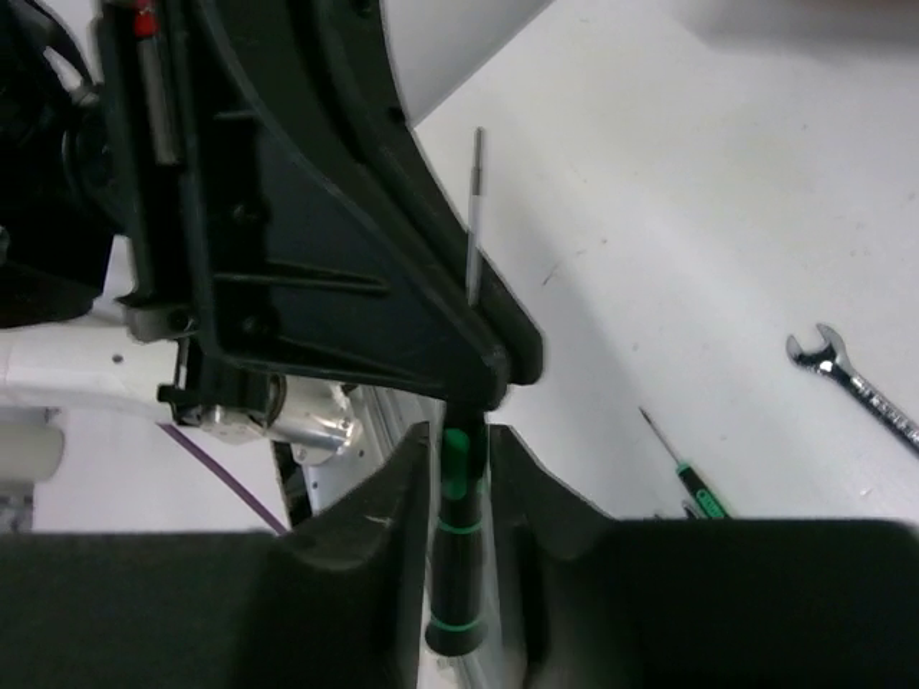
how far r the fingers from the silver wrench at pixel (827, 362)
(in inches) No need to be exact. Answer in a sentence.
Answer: The silver wrench at pixel (827, 362) lies roughly 11 in from the fingertips.
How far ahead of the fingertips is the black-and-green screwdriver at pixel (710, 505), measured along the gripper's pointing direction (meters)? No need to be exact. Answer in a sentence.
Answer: In the gripper's forward direction, the gap from the tips to the black-and-green screwdriver at pixel (710, 505) measures 0.07 m.
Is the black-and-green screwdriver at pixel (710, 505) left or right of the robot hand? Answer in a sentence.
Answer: For alignment with the black-and-green screwdriver at pixel (710, 505), the direction of travel is right.
